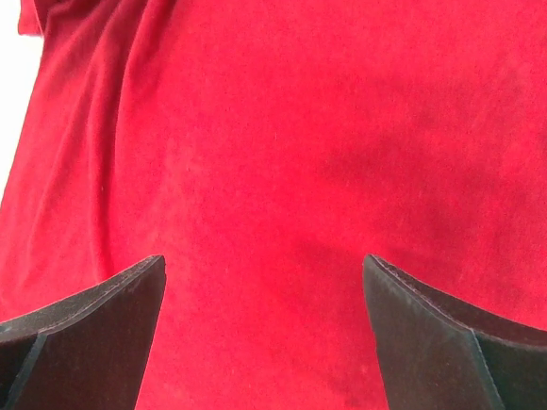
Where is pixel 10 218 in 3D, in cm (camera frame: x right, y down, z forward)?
(-24.1, 1.2, 33.1)

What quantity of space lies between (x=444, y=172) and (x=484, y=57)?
53 mm

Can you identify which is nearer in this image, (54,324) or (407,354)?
(54,324)

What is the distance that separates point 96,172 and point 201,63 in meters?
0.114

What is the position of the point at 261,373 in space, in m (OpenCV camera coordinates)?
(-0.008, 0.107, 0.231)

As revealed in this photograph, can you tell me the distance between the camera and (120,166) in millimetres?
266

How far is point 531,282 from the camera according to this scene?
165 millimetres

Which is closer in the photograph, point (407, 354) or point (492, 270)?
point (407, 354)

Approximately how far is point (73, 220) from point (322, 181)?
0.684ft

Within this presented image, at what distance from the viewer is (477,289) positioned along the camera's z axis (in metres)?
0.175

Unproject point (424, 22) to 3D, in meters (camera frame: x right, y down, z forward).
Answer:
(0.071, -0.086, 0.177)

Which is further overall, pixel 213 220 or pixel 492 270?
pixel 213 220

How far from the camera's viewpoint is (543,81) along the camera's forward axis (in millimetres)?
159

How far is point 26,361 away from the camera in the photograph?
0.205 ft

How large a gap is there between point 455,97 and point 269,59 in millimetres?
101

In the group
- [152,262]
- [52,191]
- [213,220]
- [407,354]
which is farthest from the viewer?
[52,191]

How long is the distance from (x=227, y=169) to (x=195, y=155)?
0.084 feet

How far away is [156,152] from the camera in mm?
253

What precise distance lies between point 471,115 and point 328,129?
6.8 centimetres

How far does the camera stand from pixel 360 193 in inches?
7.75

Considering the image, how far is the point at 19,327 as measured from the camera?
7.5 cm

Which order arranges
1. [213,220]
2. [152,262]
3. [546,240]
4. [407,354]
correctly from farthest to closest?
[213,220]
[546,240]
[152,262]
[407,354]

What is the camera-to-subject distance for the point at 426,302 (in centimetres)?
9.5
